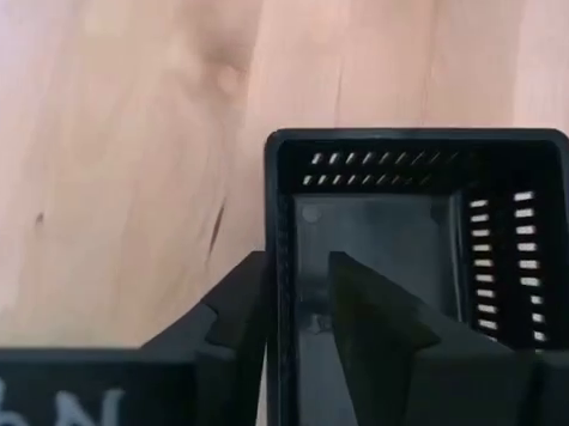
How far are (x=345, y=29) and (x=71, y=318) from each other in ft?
0.682

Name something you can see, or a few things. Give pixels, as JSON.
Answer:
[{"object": "side wall", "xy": [282, 213]}]

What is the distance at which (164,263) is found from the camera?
189 millimetres

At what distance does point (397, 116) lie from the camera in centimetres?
21.0

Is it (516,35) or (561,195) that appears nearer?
(561,195)

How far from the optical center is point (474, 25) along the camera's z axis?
22.1 centimetres

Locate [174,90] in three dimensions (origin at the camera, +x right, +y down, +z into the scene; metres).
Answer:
(-0.059, -0.065, 0.202)

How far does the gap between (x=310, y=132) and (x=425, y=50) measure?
0.115 metres

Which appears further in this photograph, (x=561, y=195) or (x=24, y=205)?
(x=24, y=205)

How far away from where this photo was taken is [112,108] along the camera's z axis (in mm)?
197

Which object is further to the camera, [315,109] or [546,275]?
[315,109]

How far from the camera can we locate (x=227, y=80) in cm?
20.5

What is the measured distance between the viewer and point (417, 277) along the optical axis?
195 millimetres

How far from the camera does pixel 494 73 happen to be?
0.218m

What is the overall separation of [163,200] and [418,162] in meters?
0.121

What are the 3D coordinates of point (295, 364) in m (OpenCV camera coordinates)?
(0.005, 0.072, 0.184)

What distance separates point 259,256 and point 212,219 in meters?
0.095

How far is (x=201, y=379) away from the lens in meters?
0.037
